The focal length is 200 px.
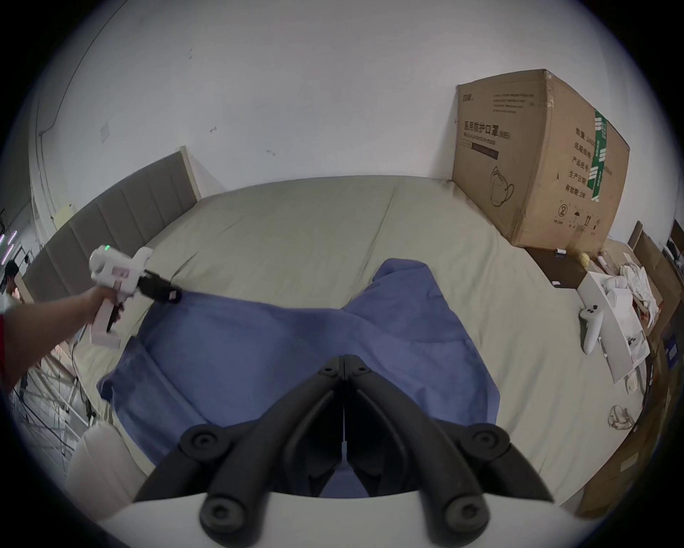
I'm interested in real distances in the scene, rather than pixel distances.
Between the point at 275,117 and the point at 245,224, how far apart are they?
2.041 feet

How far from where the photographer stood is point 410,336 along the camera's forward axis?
10.42 inches

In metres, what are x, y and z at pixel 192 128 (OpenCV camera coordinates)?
(-0.878, -0.854, 0.764)

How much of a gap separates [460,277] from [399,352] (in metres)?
0.211

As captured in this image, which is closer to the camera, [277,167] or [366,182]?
[366,182]

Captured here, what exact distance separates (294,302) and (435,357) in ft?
0.786

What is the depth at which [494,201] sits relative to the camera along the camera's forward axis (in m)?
0.508

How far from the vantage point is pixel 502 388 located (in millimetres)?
191

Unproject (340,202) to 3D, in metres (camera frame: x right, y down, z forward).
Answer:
(-0.006, -0.241, 0.652)

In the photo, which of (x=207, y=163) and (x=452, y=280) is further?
(x=207, y=163)

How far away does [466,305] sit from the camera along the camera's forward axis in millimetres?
303

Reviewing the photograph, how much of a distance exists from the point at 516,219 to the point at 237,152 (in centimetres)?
126.7

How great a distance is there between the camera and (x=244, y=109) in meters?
0.723

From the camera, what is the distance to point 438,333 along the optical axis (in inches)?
10.31

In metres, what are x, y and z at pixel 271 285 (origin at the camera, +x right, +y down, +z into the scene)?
(-0.137, 0.022, 0.377)

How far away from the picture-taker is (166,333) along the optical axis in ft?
0.939

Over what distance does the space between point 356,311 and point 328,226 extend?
0.299 m

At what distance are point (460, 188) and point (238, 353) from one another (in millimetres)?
995

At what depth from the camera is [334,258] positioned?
423mm

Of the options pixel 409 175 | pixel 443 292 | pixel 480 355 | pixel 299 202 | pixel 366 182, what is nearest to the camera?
pixel 480 355

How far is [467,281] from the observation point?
34.4 cm

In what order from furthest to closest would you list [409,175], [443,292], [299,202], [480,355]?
1. [409,175]
2. [299,202]
3. [443,292]
4. [480,355]

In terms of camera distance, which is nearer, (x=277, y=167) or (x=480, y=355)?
(x=480, y=355)
